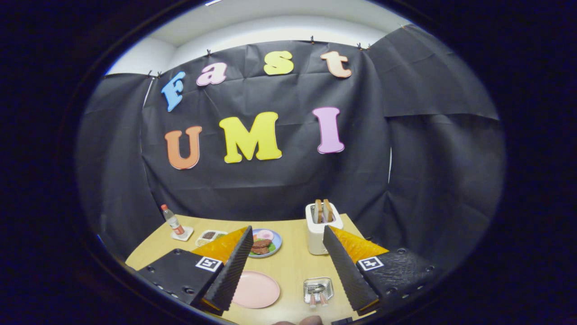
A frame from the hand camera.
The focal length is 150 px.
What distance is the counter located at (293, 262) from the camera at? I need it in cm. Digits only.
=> 43.2
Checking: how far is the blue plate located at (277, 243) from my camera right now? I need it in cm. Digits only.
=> 53.5
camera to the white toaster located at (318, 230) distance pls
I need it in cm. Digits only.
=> 42.5
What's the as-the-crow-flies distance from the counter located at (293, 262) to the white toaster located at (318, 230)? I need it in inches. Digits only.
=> 7.6
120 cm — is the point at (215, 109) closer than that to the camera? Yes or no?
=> yes
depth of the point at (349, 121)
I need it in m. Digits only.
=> 0.796
